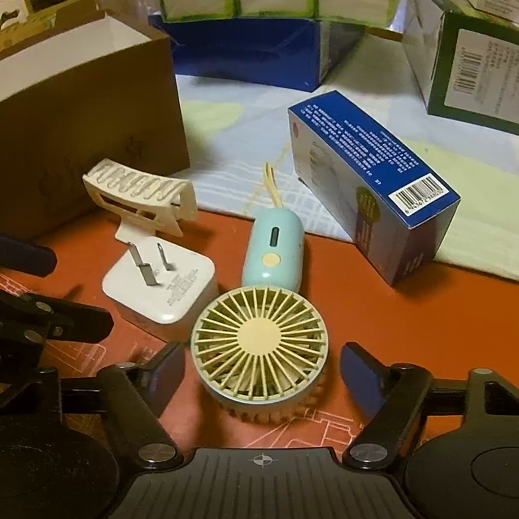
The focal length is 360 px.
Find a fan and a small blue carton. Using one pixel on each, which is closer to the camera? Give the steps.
Fan: pixel (259, 343), depth ≈ 14.0 cm
Small blue carton: pixel (387, 199), depth ≈ 17.2 cm
Comparison: 14.0 < 17.2
Closer to the camera: fan
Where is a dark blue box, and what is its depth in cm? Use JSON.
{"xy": [291, 53], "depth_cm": 34.1}
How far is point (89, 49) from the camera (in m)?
0.356
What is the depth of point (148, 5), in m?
1.300
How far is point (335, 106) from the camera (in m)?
0.214
